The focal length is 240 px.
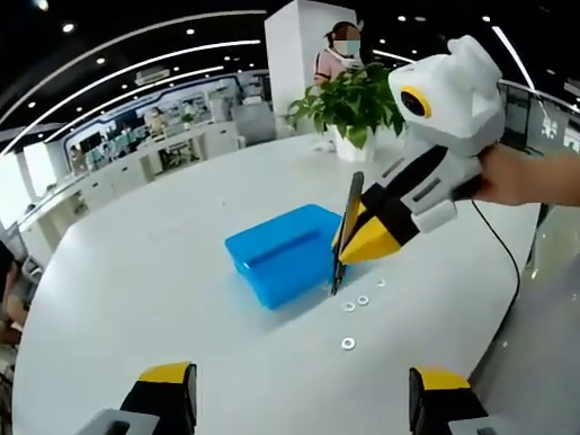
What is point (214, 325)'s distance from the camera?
0.895ft

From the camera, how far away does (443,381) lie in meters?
0.068

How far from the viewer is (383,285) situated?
11.65 inches

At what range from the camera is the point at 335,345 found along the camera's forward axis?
0.230 meters

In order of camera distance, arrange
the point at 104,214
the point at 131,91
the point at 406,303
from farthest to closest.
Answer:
the point at 131,91 > the point at 104,214 > the point at 406,303

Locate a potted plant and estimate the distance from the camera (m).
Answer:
[354, 106], 0.572 m

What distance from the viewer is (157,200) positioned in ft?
2.331

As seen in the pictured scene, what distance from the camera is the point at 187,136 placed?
2522 millimetres

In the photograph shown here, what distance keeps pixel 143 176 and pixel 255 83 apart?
4.237 m

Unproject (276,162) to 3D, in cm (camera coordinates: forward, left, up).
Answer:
(83.1, 4.9, 19.5)

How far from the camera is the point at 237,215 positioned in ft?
1.704

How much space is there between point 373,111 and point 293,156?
358mm

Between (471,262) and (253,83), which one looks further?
(253,83)

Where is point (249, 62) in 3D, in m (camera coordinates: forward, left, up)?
(4.865, 1.026, 3.819)

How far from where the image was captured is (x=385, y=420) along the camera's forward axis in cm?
14.5

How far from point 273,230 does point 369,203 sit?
0.216m

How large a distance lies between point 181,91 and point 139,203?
520.5 centimetres

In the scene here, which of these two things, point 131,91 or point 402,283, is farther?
point 131,91

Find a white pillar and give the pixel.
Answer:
[292,38]
